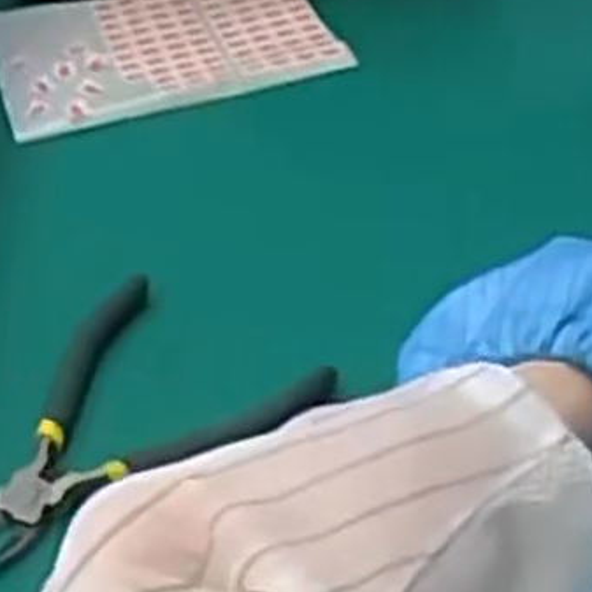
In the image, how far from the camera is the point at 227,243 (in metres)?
0.686

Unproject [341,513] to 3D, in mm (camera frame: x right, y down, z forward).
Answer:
(8, 36, 229)

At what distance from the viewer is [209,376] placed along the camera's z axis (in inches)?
29.05

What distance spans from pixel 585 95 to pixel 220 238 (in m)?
0.211

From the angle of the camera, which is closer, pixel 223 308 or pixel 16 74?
pixel 16 74

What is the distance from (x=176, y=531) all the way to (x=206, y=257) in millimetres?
463

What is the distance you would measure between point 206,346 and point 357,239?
99 mm

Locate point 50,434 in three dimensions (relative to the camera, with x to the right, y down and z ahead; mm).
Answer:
(-79, 45, 442)

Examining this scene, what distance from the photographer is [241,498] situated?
232mm

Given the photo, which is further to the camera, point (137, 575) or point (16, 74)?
point (16, 74)

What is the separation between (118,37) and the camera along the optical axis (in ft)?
2.156

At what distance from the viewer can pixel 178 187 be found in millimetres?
649

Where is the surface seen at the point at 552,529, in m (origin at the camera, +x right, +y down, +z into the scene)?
(0.046, 0.042, 0.248)

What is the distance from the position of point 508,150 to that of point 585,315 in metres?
0.457

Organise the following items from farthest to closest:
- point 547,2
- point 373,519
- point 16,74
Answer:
point 547,2 > point 16,74 > point 373,519

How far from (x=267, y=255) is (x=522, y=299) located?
0.414 metres

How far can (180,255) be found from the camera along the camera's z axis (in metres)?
0.684

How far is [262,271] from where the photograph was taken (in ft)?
2.322

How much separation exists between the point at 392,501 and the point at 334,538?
14 mm

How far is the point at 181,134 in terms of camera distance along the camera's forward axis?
2.029 feet

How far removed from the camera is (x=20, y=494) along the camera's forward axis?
424mm

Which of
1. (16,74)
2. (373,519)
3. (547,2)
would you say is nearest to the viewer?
(373,519)

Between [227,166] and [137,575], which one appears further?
[227,166]
